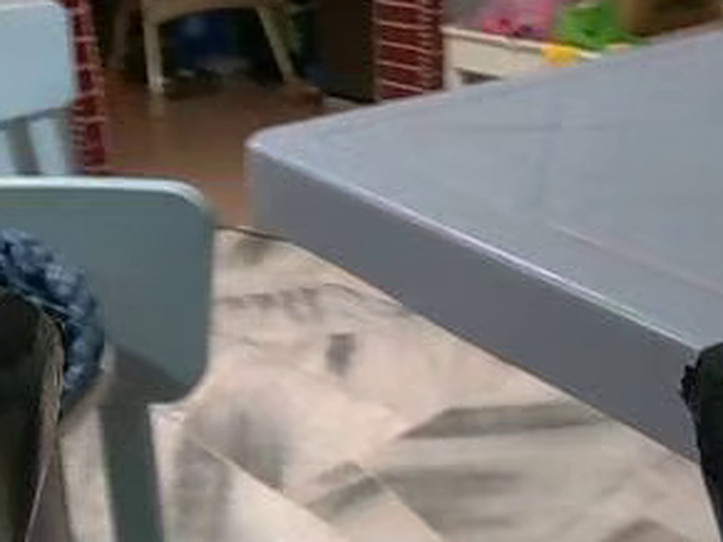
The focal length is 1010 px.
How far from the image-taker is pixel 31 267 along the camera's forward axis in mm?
648

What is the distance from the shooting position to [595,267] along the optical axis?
371 millimetres

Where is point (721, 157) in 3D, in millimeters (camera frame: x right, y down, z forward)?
(159, -49, 469)

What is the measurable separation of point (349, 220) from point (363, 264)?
0.070ft

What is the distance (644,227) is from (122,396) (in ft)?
1.735

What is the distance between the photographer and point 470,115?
531 millimetres

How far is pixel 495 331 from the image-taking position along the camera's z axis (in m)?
0.391

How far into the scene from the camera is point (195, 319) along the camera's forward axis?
0.786 metres

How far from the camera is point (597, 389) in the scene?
355 millimetres

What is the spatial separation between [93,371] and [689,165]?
384 millimetres

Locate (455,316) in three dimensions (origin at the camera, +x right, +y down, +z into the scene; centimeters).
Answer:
(3.7, 1.9, 40.8)

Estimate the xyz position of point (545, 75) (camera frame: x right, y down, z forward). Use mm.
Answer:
(104, -110, 598)

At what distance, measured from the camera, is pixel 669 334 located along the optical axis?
0.328 meters

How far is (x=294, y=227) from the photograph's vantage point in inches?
19.09

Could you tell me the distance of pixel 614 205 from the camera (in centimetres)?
42.2
